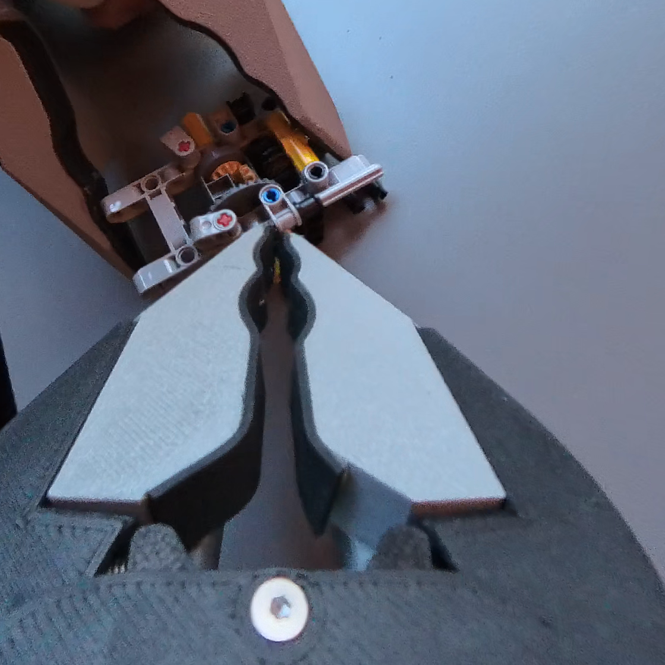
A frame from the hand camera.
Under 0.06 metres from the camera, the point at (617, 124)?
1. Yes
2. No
2

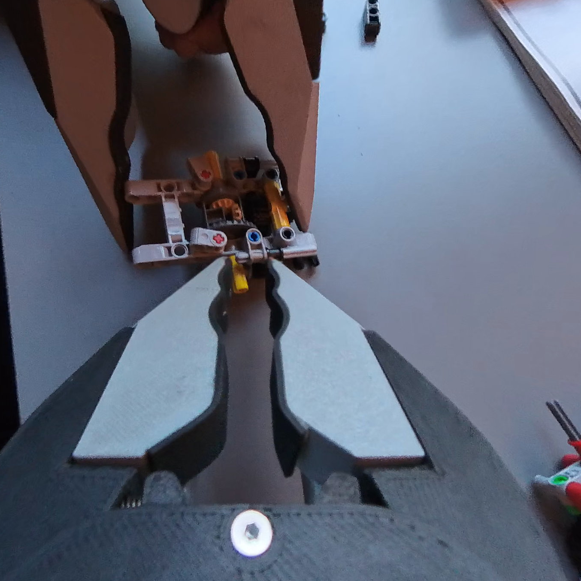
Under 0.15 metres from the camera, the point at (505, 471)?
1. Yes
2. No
1

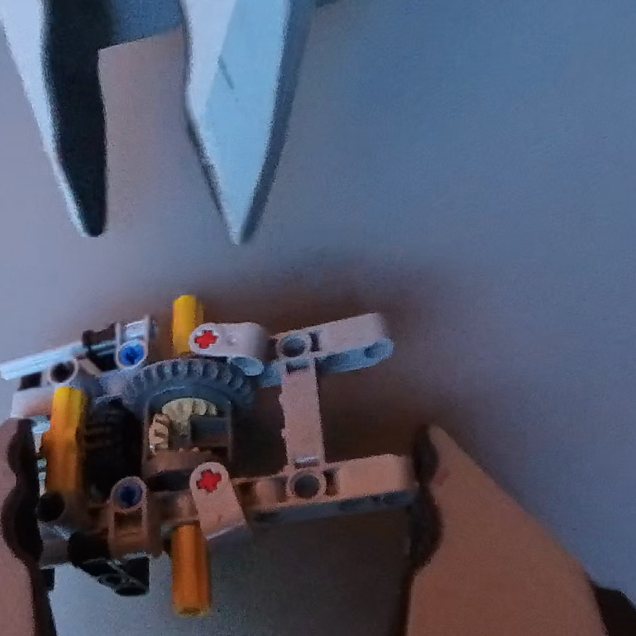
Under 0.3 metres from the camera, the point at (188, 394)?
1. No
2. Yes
2

